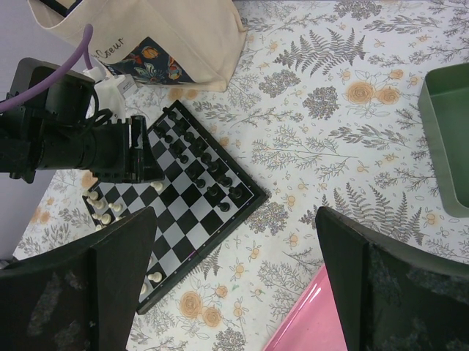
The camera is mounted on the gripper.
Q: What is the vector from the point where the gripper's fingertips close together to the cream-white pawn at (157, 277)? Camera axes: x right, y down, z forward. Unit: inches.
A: (-5.0, 5.5, 12.3)
